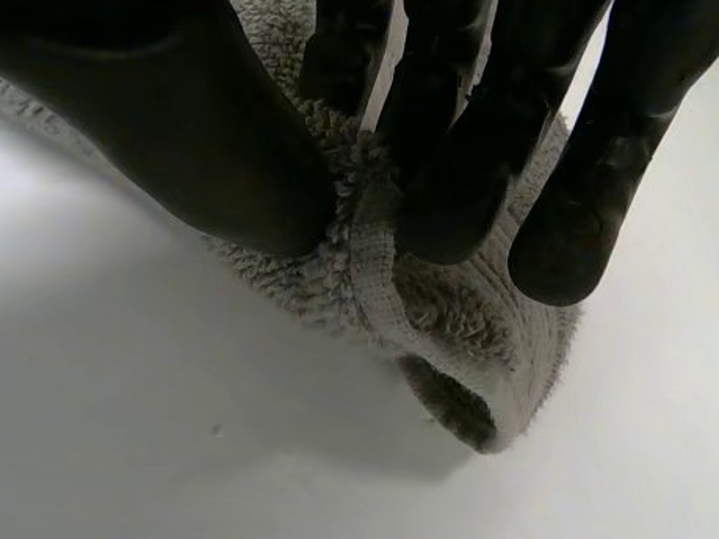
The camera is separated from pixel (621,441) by 0.212 meters.
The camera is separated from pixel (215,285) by 0.161 meters.
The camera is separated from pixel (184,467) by 0.135 meters.
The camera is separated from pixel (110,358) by 0.139 meters.
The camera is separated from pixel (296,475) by 0.147 meters.
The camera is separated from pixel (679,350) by 0.256 meters.
